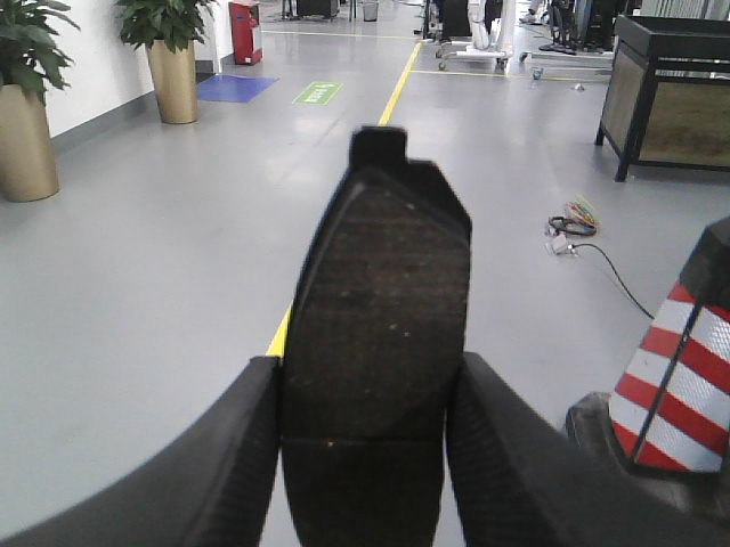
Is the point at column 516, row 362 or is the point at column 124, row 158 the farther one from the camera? The point at column 124, row 158
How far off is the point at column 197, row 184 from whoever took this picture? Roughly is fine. 2.9 m
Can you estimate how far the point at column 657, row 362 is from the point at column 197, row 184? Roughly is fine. 2.3 m
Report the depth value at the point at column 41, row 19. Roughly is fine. 2.5 m
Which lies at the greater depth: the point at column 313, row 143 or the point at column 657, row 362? The point at column 313, row 143
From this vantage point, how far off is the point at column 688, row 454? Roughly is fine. 1.2 m
